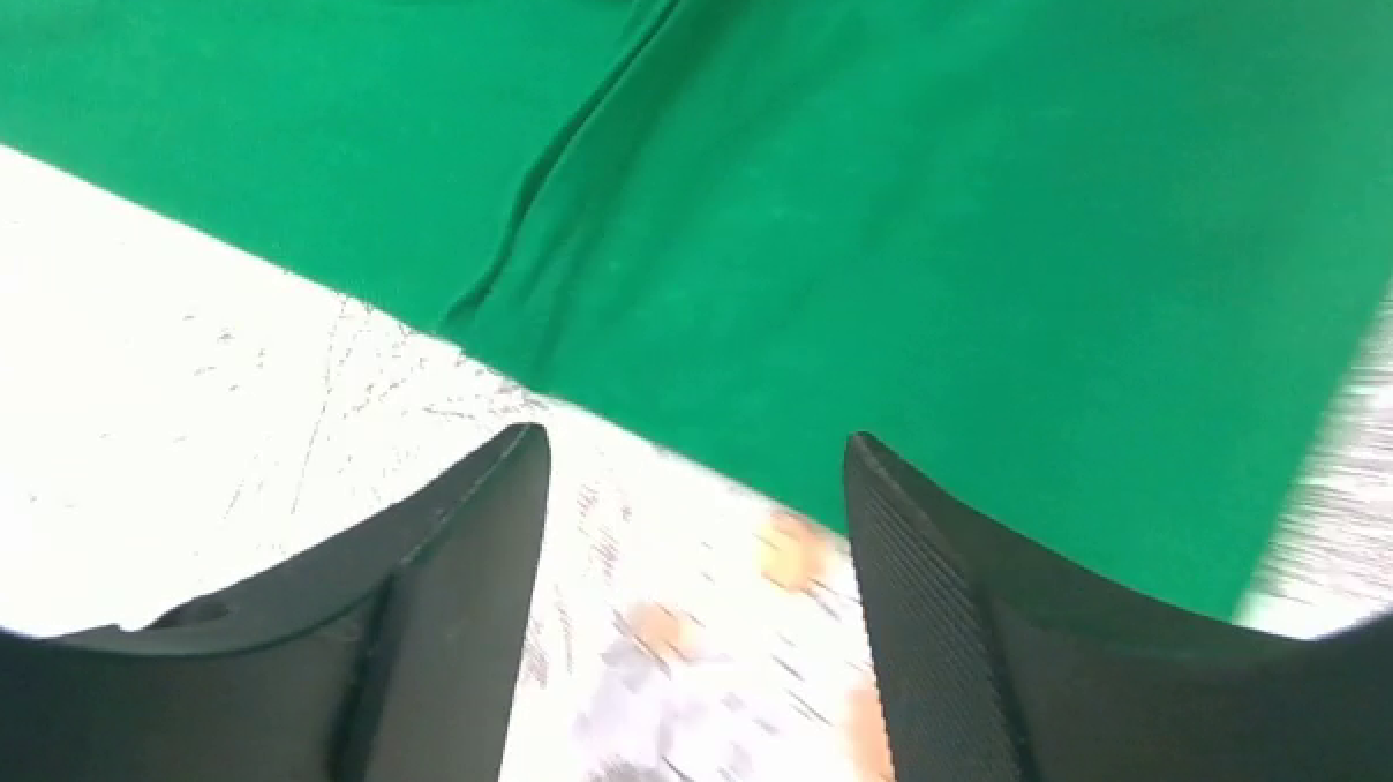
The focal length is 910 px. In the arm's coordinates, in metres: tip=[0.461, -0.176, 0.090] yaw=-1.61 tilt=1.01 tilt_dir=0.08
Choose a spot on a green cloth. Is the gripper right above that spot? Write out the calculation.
Green cloth: at (988, 123)
Spot straight below the gripper: (747, 447)
Offset right in the picture ≈ 0.059 m
Offset up in the picture ≈ 0.077 m
Picture right, in the arm's axes = (cos(yaw), sin(yaw)) = (cos(-1.61), sin(-1.61)) = (-0.039, -0.999)
Picture up, in the arm's axes = (-sin(yaw), cos(yaw)) = (0.999, -0.039)
Move = offset right × picture right + offset up × picture up = 0.059 × (-0.039, -0.999) + 0.077 × (0.999, -0.039) = (0.075, -0.062) m
Goal = tip + move = (0.461, -0.176) + (0.075, -0.062) = (0.536, -0.238) m
Length of the move = √(0.075² + (-0.062)²) = 0.097 m
Lined up (within 0.02 m)? 0.097 ≥ 0.02, so no
